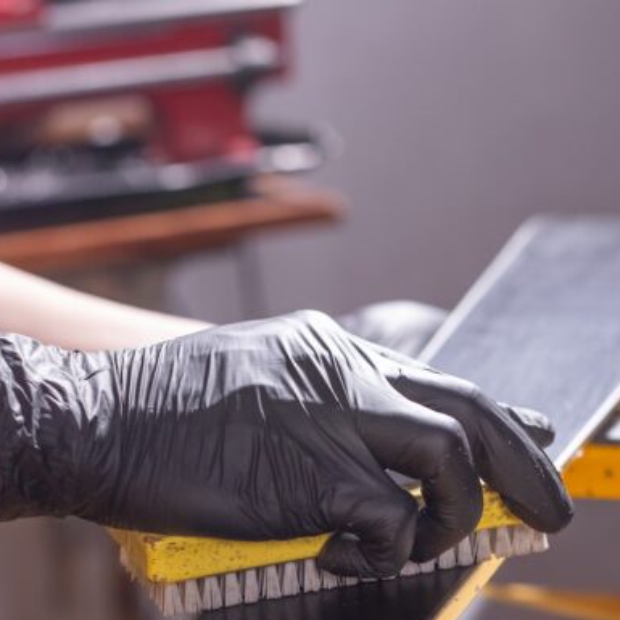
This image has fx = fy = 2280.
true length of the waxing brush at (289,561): 14.0 centimeters
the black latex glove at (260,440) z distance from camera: 75.4 centimeters
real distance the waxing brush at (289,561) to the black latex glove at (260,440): 4.8 centimeters
